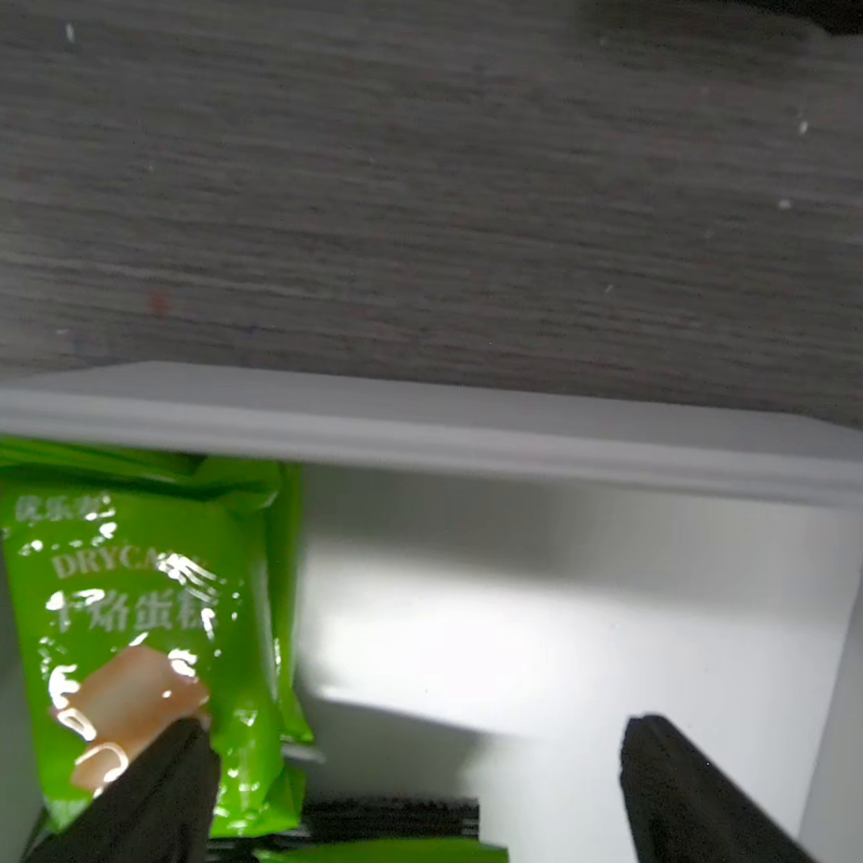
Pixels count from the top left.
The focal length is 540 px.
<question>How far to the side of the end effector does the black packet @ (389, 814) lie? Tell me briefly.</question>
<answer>For the black packet @ (389, 814): 0.2 cm to the left.</answer>
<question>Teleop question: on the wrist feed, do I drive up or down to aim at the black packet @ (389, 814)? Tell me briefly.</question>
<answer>Direction: down.</answer>
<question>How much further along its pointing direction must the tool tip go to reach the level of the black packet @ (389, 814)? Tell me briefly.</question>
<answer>Approx. 1.6 cm.</answer>
